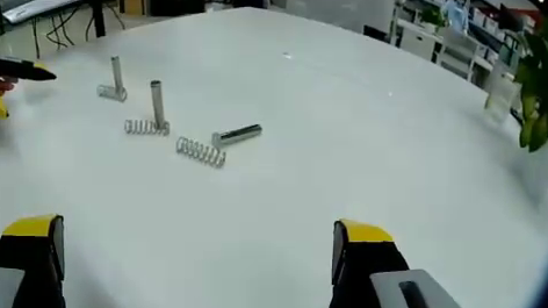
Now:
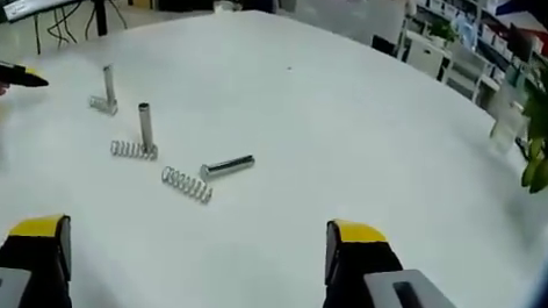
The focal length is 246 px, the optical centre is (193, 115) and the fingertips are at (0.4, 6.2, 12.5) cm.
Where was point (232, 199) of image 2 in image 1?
[244, 165]
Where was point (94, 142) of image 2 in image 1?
[105, 125]
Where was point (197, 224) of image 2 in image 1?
[209, 196]
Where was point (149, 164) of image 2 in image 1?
[162, 138]
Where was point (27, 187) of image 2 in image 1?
[41, 170]
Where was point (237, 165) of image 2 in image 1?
[246, 133]
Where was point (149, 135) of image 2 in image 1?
[160, 112]
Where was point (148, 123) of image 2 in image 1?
[159, 100]
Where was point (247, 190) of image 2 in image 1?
[258, 154]
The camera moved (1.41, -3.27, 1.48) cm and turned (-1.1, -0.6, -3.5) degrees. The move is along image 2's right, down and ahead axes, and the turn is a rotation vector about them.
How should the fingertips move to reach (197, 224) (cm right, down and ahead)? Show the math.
In image 1: (209, 196)
Lens distortion: too large to triangulate
Estimated depth ≈ 19.7 cm
Right of the camera ≈ 0.4 cm
Down from the camera ≈ 9.4 cm
Offset = (right, down, depth) − fingertips = (0.4, 9.4, 19.7) − (0.4, 6.2, 12.5) = (0.0, 3.2, 7.2) cm
Between the fingers? no
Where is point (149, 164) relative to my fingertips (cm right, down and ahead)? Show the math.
In image 1: (162, 138)
Lens distortion: small
Without the rotation = (162, 138) rotated by (1.1, 0.6, 3.5) degrees = (163, 131)
Parallax in y = 131 − 164 = -33 px
Pixels from centre = 131 − 115 = 16 px
Depth = (focal length × move down − pixels from centre × move ahead) ÷ parallax = (246 × (-3.27) − 16 × 1.48) ÷ (-33) = (-804.42 − 23.68) ÷ (-33) = -828.1 ÷ (-33) = 25.1 cm
Right of the camera ≈ -4.7 cm
Down from the camera ≈ 5.1 cm
Offset = (right, down, depth) − fingertips = (-4.7, 5.1, 25.1) − (0.4, 6.2, 12.5) = (-5.1, -1.1, 12.6) cm
Between the fingers? no
